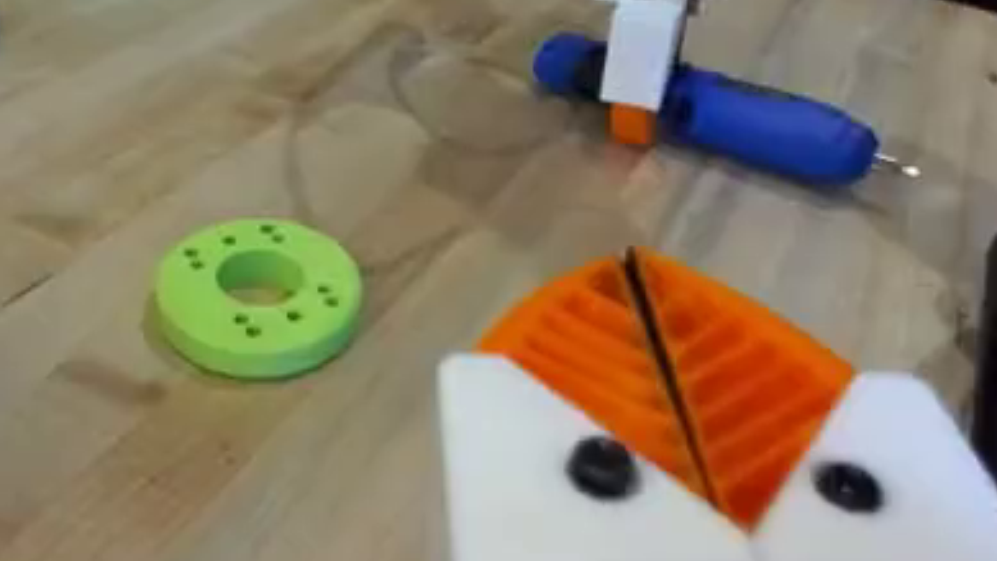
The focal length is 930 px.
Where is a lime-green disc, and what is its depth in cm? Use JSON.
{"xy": [260, 275], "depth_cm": 42.5}
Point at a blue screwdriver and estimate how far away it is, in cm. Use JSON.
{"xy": [777, 131], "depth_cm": 52.7}
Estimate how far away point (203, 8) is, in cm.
65.3
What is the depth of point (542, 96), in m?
0.604
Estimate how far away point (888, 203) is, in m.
0.545
